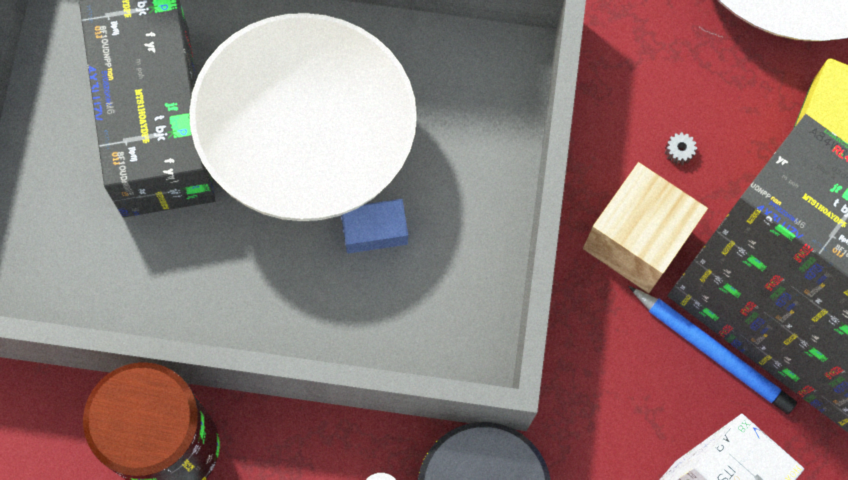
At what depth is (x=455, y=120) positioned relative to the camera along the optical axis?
1036mm

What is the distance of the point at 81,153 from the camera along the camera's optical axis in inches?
40.31

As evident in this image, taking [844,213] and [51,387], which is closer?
[844,213]

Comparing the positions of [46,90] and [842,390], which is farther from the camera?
[46,90]

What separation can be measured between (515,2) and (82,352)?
37.5 cm

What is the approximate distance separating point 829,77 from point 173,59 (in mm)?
442

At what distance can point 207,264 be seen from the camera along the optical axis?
1.00 meters

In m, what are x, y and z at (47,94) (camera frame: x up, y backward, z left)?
(0.101, -1.035, 0.262)

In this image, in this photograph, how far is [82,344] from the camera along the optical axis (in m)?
0.91

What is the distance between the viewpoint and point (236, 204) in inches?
40.00

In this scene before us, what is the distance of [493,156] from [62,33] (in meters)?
0.32

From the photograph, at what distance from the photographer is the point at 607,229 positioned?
3.161 feet

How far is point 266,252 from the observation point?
1007 mm

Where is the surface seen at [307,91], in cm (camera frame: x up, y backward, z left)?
(10.1, -101.1, 7.9)

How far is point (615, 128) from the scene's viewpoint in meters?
1.04

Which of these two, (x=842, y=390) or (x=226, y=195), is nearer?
(x=842, y=390)

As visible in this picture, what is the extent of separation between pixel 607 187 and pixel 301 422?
0.27m
